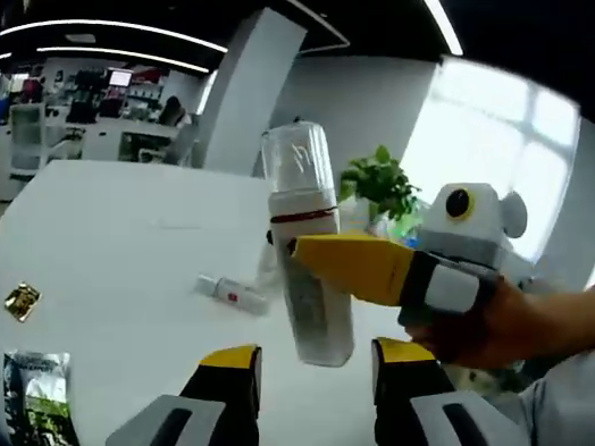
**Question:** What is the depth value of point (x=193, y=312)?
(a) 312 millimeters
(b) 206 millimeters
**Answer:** a

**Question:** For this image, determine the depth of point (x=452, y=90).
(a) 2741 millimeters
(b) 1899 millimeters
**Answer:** b

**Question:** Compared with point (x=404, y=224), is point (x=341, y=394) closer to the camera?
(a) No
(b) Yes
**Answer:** b

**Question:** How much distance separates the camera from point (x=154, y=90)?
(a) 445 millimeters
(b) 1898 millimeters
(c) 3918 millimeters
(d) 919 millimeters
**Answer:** c

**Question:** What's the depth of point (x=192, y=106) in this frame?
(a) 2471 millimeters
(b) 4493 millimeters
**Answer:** b

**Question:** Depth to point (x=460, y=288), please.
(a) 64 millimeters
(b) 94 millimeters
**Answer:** b

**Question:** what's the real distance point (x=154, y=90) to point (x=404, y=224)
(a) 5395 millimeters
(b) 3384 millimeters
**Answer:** a

